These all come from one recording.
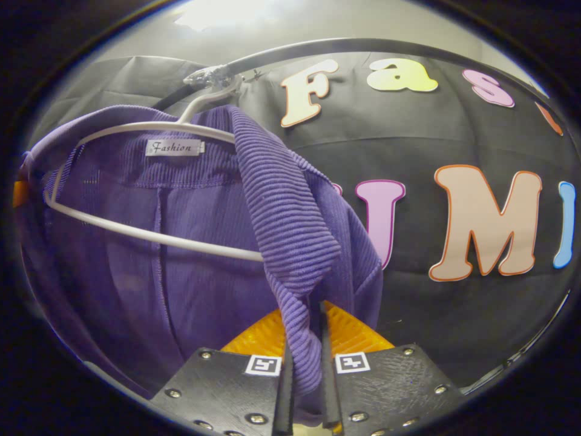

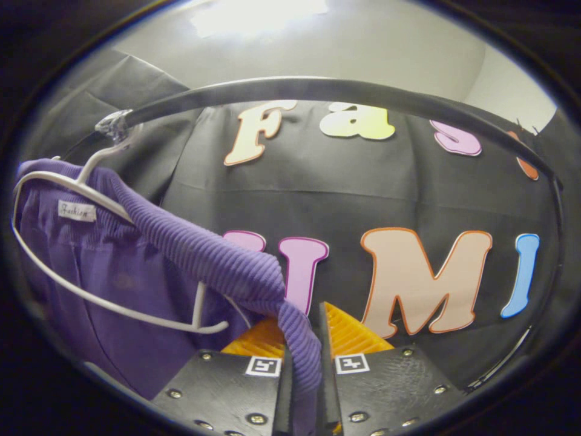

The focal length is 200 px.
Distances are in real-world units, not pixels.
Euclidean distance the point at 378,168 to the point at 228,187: 0.40 meters
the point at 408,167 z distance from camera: 0.39 meters
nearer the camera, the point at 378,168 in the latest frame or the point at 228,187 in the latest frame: the point at 378,168 in the latest frame
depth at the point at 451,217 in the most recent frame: 0.32 meters
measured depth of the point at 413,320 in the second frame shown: 0.28 meters
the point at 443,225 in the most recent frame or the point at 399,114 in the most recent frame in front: the point at 443,225 in the most recent frame
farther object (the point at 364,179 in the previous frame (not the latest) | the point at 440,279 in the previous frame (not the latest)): the point at 364,179 in the previous frame (not the latest)
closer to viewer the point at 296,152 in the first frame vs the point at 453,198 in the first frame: the point at 453,198 in the first frame
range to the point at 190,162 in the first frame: 0.13 meters
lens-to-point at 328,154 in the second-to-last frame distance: 0.47 meters
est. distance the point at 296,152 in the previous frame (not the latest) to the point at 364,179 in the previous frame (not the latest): 0.22 meters
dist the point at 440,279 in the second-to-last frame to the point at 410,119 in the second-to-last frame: 0.42 meters
